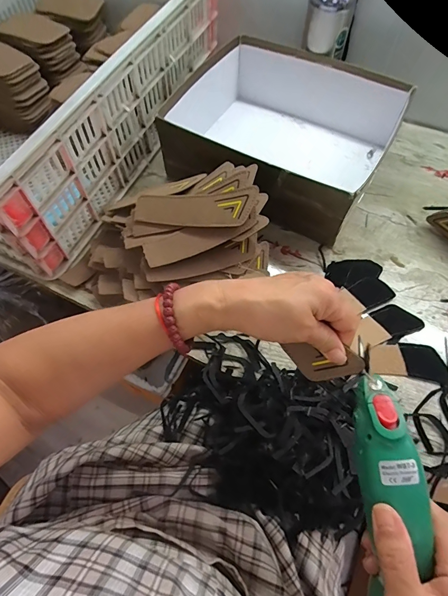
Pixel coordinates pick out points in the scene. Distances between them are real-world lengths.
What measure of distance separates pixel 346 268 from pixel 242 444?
290mm

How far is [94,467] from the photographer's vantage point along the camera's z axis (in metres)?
0.393

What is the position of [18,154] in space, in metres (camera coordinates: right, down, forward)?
(-0.221, -0.155, 0.376)

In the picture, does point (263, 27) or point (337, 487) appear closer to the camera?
point (337, 487)

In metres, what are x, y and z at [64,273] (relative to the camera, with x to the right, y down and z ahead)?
(-0.238, -0.037, 0.522)

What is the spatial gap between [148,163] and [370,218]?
1.314ft

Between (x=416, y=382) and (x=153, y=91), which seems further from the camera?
(x=153, y=91)

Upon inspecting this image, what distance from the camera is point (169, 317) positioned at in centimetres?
26.7

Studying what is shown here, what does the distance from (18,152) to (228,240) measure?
9.86 inches

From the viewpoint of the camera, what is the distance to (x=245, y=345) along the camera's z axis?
46.8 centimetres

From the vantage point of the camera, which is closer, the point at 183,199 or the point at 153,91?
the point at 183,199

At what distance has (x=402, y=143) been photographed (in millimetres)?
673

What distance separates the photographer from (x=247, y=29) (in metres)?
0.727

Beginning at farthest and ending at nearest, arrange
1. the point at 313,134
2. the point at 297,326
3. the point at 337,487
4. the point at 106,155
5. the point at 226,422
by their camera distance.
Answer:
the point at 313,134 → the point at 106,155 → the point at 226,422 → the point at 337,487 → the point at 297,326

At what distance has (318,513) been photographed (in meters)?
0.384

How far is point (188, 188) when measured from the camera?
0.454 meters

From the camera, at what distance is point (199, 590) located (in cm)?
22.3

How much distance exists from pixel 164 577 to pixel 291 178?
44.6cm

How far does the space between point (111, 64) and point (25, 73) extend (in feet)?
0.885

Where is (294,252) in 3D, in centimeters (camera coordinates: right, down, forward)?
(11.0, -7.0, 54.6)

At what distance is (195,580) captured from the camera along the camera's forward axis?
23.1 cm

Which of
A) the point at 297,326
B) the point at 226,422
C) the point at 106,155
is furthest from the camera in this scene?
the point at 106,155

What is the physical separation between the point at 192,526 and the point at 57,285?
376 mm
